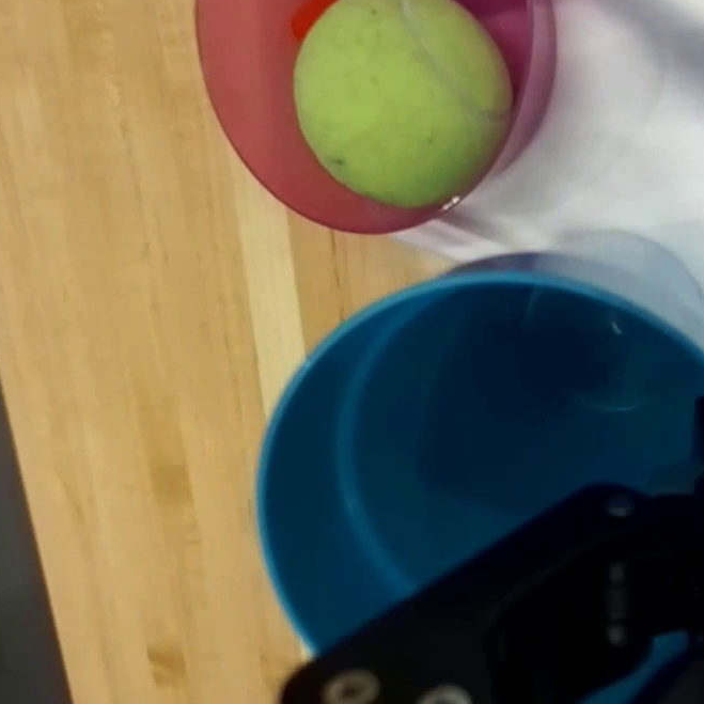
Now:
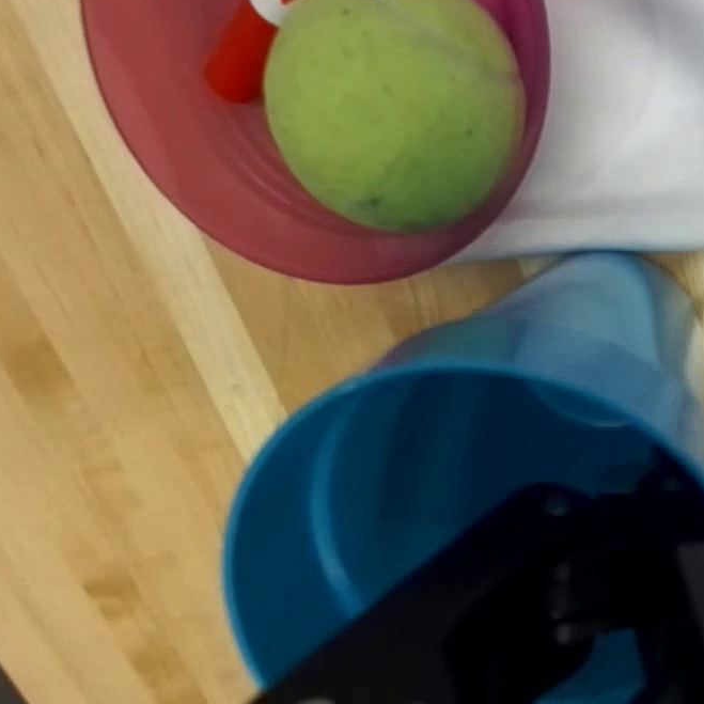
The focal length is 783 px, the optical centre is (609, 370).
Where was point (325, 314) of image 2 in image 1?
hidden
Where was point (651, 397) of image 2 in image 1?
moved
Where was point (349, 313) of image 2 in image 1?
hidden
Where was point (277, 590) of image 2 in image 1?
moved
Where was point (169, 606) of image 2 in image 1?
[203, 691]
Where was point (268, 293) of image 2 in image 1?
hidden
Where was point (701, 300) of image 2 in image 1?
hidden
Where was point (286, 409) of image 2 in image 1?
hidden
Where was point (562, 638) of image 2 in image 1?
on the gripper
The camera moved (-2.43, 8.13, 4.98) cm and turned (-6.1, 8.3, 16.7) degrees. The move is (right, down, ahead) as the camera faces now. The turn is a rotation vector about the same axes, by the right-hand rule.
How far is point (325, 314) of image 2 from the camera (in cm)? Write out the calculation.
Match in image 1: hidden, so can't triangulate
Depth by eye ≈ 27.3 cm
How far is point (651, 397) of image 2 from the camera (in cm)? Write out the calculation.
Match in image 1: it moved, so can't triangulate
Depth by eye ≈ 12.8 cm
